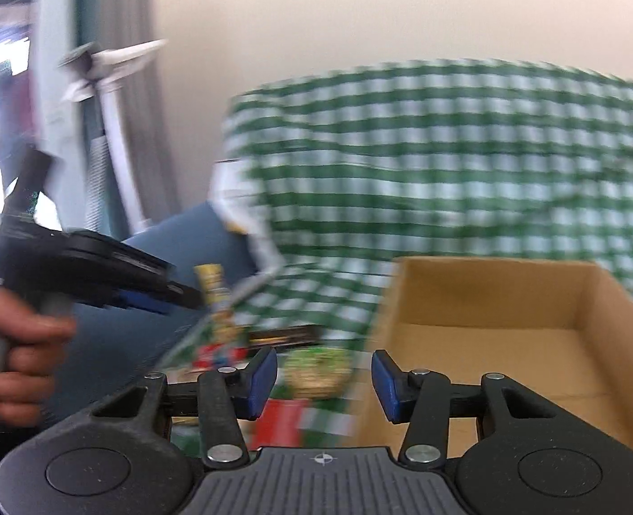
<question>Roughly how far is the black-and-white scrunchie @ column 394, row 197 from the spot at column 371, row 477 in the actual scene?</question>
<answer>There isn't a black-and-white scrunchie in this view.</answer>
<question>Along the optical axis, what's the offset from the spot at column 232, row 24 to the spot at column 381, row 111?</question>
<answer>About -0.18 meters.</answer>
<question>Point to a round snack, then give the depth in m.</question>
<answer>column 319, row 371, 0.40 meters</answer>
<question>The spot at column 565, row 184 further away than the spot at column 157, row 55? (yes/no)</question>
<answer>No</answer>
